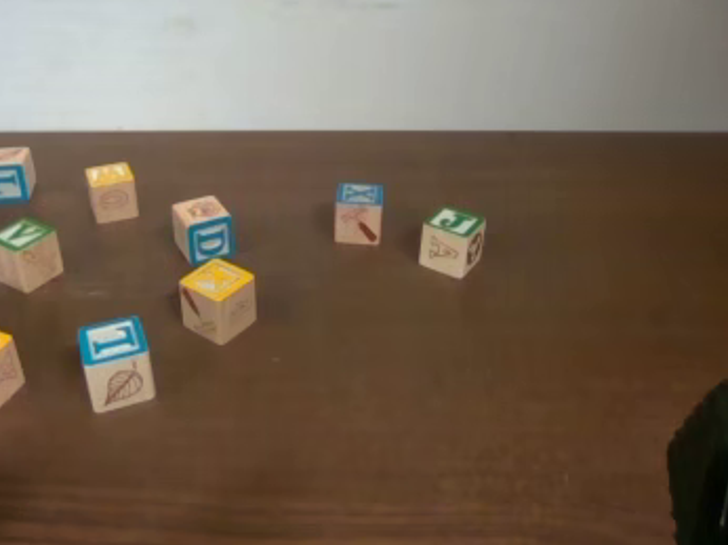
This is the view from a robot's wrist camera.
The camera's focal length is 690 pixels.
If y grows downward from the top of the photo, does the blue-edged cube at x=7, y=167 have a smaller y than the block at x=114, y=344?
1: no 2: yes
2
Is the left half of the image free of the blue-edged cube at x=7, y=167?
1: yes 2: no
2
